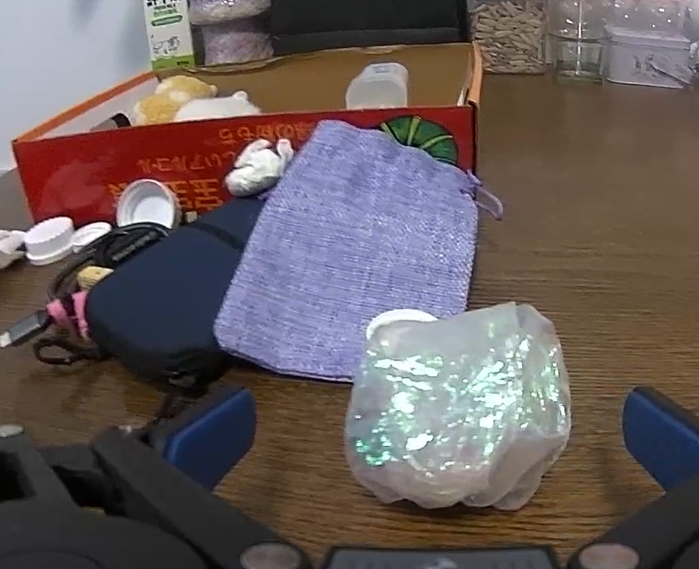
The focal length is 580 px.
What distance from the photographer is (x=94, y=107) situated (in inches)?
18.00

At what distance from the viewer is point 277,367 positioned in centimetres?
22.8

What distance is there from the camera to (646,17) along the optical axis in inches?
24.62

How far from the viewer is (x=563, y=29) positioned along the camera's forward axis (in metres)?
0.63

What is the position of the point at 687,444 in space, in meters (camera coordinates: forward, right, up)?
(0.093, 0.063, -0.032)

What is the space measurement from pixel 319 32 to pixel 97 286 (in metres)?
0.59

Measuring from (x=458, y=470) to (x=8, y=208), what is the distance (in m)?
0.51

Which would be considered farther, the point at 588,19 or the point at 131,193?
the point at 588,19

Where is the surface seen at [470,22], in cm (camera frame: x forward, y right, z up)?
(67.0, 14.7, 33.4)

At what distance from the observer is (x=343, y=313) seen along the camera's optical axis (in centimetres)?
24.0

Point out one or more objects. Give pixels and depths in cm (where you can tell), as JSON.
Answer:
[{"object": "dark blue pouch", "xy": [164, 299], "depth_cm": 23.6}, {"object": "red cardboard box", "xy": [79, 167], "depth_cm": 36.0}, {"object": "purple knit bag", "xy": [357, 245], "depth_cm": 25.6}, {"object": "iridescent crumpled wrapper", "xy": [462, 416]}]

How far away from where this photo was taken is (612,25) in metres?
0.62

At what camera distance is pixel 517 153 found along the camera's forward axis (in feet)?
1.41

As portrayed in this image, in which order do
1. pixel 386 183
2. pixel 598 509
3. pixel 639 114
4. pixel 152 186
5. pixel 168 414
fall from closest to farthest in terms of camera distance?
pixel 598 509 < pixel 168 414 < pixel 386 183 < pixel 152 186 < pixel 639 114

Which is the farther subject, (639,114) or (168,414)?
(639,114)

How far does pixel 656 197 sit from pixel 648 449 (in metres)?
0.28

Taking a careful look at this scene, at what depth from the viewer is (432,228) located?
26.1 centimetres

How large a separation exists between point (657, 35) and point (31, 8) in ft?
3.73
